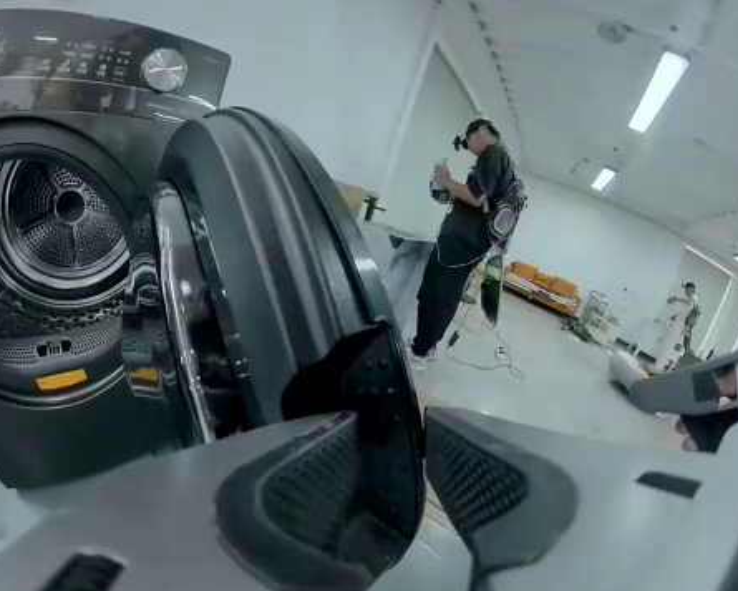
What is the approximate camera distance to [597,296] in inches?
150.47

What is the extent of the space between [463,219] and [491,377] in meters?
1.234

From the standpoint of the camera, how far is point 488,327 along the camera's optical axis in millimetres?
2708

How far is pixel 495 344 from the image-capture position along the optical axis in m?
2.343

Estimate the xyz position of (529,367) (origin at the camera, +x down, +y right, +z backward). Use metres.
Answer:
(0.699, 1.514, -2.067)

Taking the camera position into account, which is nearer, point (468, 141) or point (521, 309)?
point (468, 141)

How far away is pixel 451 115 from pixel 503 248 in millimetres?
1917

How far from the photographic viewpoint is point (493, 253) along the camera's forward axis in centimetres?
135.1

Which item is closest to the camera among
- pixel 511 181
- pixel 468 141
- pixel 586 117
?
pixel 511 181

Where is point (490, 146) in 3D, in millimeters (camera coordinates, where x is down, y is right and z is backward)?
(-831, 665, -1176)

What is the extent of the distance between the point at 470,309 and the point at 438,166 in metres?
2.073

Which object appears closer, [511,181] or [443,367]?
[511,181]

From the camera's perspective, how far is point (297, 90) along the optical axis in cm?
101.6

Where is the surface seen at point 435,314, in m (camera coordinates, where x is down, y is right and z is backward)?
(0.119, 0.408, -1.510)

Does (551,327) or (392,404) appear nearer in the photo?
(392,404)

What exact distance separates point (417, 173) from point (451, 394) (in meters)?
1.936

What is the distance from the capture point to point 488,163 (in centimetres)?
114.5

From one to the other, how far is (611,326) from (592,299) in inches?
24.69

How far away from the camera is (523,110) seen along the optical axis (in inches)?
104.71

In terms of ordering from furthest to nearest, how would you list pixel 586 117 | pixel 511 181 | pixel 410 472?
pixel 586 117 → pixel 511 181 → pixel 410 472

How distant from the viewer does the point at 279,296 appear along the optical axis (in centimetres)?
9.7

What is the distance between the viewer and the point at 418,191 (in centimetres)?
237.2

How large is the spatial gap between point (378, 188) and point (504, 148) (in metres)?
0.943
